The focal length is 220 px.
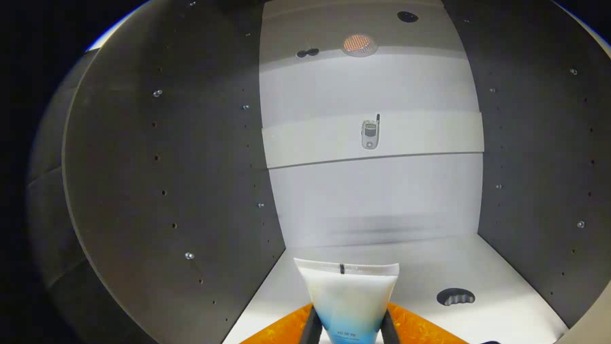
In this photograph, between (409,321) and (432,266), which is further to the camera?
(432,266)

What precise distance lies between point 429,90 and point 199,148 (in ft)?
1.047

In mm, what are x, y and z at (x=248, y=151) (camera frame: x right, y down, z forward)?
(-81, -35, 312)

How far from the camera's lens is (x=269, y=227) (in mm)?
334

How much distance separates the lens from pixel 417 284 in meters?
0.209

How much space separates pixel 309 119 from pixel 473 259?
34.0 cm

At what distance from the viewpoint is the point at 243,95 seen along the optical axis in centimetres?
30.6

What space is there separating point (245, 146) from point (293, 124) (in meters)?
0.085

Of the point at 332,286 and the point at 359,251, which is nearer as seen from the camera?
the point at 332,286

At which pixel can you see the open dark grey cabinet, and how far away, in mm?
(171, 180), 172 mm

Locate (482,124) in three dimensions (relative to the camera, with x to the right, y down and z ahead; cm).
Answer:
(26.3, -10.0, 26.1)

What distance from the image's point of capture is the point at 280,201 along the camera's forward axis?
36.4cm

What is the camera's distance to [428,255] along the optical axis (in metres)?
0.267

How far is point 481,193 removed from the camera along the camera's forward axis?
27.6 centimetres

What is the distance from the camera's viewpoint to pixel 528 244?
0.145 metres

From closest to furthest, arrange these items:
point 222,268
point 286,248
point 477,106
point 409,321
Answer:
1. point 409,321
2. point 222,268
3. point 477,106
4. point 286,248

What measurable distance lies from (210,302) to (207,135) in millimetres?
194

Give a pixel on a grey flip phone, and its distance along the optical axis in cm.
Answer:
(370,134), 31.2 cm

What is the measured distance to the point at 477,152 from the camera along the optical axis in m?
0.269

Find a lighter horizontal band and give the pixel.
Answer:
[430,136]
